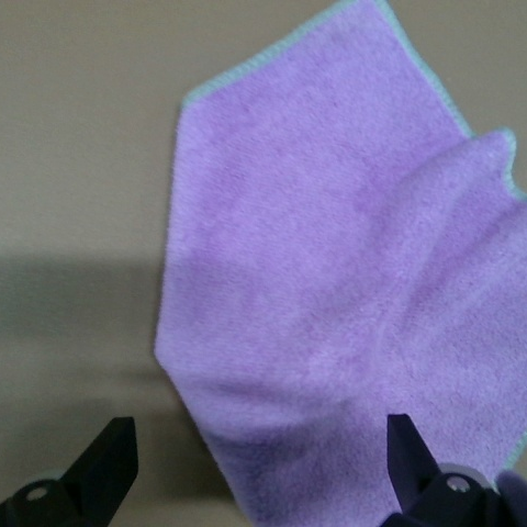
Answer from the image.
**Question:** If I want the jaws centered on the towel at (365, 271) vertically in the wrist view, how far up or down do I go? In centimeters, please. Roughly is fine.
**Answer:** I'd say 5 centimeters up.

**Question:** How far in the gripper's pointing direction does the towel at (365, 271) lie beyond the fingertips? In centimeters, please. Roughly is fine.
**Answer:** Something like 2 centimeters.

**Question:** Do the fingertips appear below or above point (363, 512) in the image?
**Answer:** In the image, the fingertips are above point (363, 512).

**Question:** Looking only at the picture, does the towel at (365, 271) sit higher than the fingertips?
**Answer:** Yes.

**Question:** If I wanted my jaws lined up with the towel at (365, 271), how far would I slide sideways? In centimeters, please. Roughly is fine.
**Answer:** Roughly 4 centimeters to the right.

